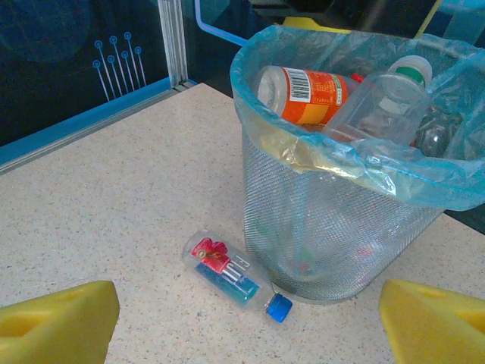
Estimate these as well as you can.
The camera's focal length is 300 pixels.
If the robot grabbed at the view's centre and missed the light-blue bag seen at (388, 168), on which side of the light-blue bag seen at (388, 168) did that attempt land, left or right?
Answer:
Left.
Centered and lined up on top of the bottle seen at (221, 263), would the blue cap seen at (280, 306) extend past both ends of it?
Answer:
No.
